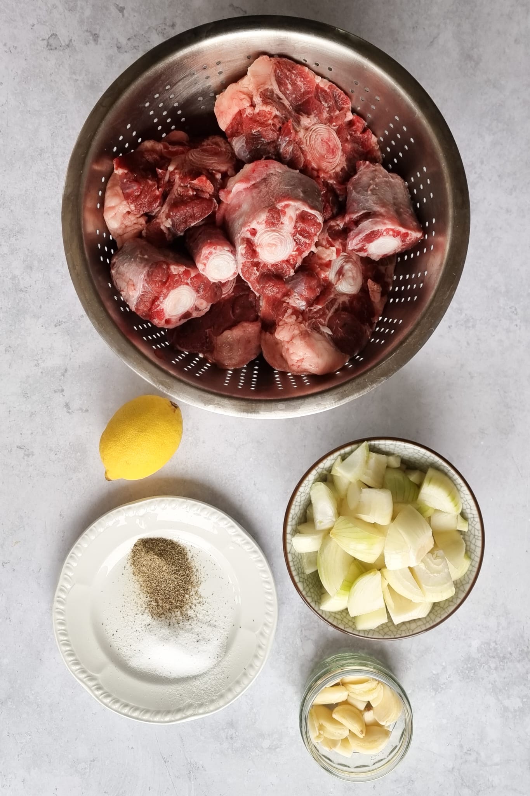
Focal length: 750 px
> checking depth order, the white ceramic plate at 153,645 or the stainless steel colander at 190,108 nearer the camera?
[A] the stainless steel colander [B] the white ceramic plate
A
> I'm wondering whether the white ceramic plate at 153,645 is less wide than 8 cm.
[A] No [B] Yes
A
> Does the glass jar at 357,760 fit in 22 cm of space side to side?
[A] Yes [B] No
A
